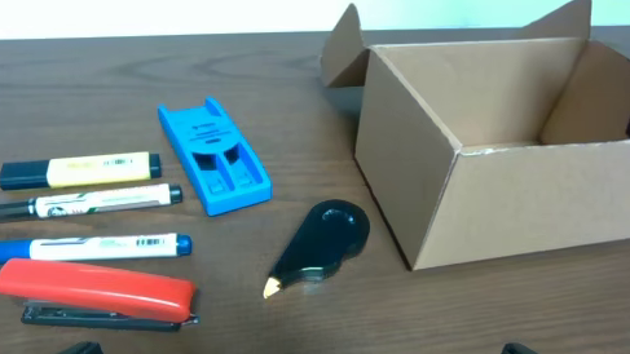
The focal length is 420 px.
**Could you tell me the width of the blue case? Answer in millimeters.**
55

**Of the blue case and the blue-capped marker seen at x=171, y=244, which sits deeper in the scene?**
blue case

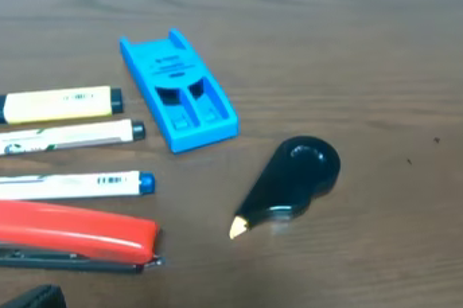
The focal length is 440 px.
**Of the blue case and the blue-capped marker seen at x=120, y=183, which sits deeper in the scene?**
blue case

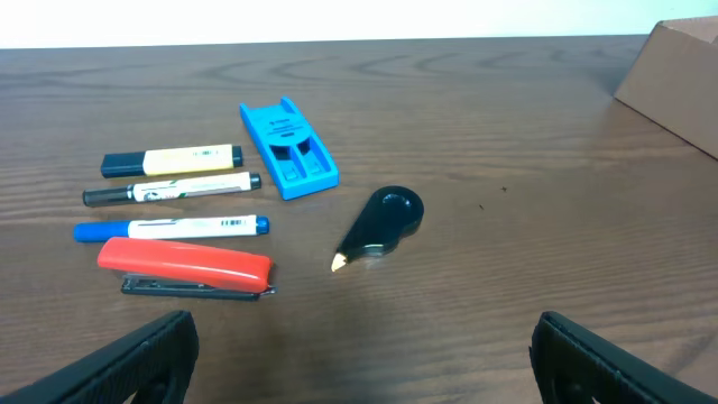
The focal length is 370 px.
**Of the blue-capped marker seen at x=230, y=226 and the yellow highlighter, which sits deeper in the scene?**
yellow highlighter

